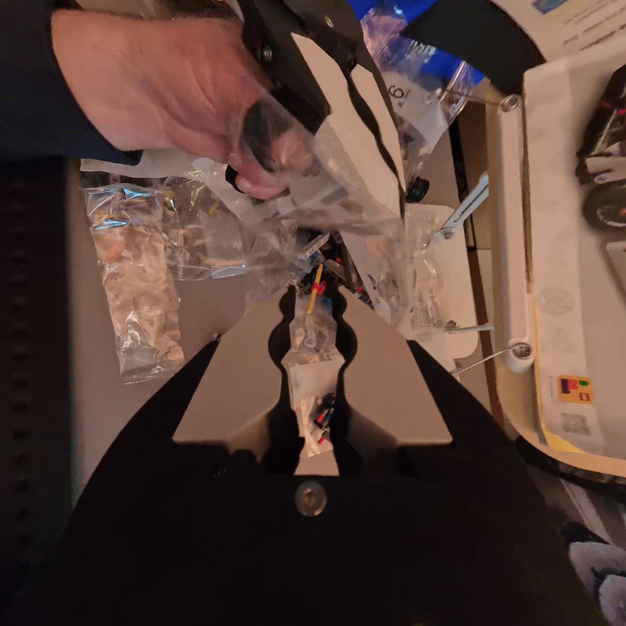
<question>What's the depth to the numbered bag located at (412, 96)?</question>
<answer>Around 13.0 inches</answer>
<question>What's the distance to the white stand located at (511, 219) from the camera position?</question>
<answer>Around 7.6 inches</answer>
<question>Give me the depth of the surface at (531, 37).</question>
<answer>Around 8.7 inches</answer>
<question>Distance from camera to the surface at (13, 557): does it exceed 20 inches? Write 1 for yes and 0 for no.</question>
<answer>0</answer>
<question>When you look at this picture and think about how far things are from the camera, which would you say is nearer, the surface at (29, 216) or the surface at (308, 134)?</question>
<answer>The surface at (308, 134)</answer>
